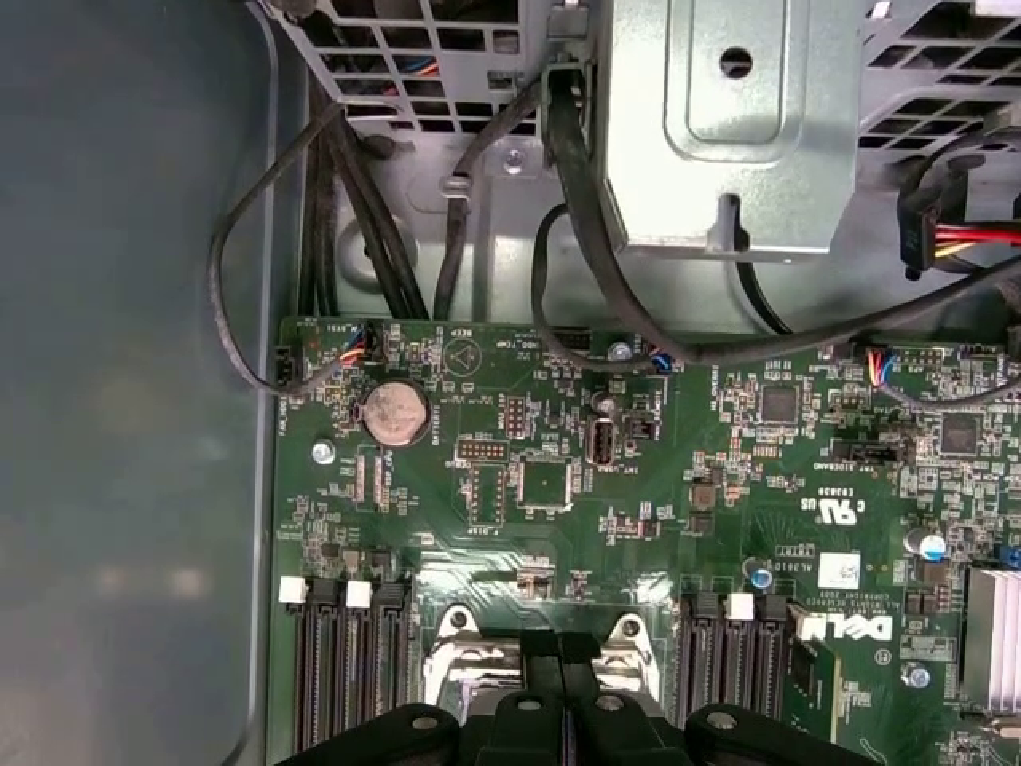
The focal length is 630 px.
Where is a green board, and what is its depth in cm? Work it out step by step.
Pixel: (728, 471)
Edge pixels: (275, 517), (982, 564)
Apparent size = √((982 − 275)² + (564 − 517)²) = 709 px
Actual size ≈ 23.0 cm
Distance = focal length × actual size ÷ apparent size = 630 × 23.0 ÷ 709 = 20.4 cm
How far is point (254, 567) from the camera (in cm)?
20.0
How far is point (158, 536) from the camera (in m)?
0.147
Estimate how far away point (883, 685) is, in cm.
20.3
